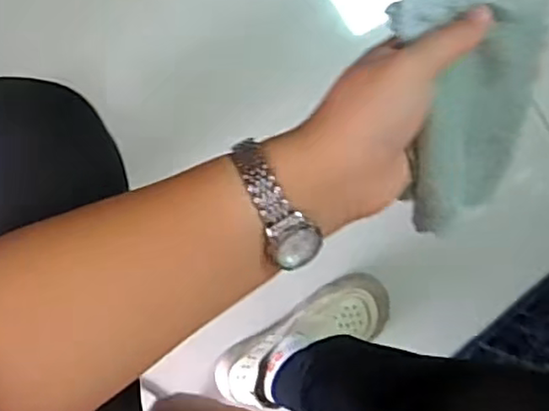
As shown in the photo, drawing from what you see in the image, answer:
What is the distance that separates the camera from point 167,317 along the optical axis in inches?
12.69

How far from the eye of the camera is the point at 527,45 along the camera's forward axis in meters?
0.369

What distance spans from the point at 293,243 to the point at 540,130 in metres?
0.808

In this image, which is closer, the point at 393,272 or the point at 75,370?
the point at 75,370

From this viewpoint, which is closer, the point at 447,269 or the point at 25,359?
the point at 25,359

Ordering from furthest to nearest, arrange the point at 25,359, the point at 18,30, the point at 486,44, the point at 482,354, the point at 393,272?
the point at 393,272, the point at 482,354, the point at 18,30, the point at 486,44, the point at 25,359

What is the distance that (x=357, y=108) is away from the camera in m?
0.320

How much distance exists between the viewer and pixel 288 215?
31.3 centimetres

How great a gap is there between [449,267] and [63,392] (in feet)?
2.816

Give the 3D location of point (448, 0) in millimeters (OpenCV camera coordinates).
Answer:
(85, -105, 342)

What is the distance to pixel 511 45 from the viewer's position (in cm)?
36.5

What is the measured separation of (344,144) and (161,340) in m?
0.135

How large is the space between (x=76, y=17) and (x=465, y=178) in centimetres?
67.8

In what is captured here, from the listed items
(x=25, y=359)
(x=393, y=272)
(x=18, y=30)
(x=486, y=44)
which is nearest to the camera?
(x=25, y=359)

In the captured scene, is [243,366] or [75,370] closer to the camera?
[75,370]

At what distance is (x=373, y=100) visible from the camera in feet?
1.054

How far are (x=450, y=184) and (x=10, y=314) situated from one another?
244 mm

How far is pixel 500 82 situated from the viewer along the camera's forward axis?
1.232ft

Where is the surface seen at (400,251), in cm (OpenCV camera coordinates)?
(20.3, 7.5, 113.7)

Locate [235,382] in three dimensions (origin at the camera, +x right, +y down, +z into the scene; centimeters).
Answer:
(-5.6, 23.1, 85.2)

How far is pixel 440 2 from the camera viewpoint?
340 mm

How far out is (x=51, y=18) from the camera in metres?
0.866

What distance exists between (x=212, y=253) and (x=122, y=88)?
66.9 centimetres
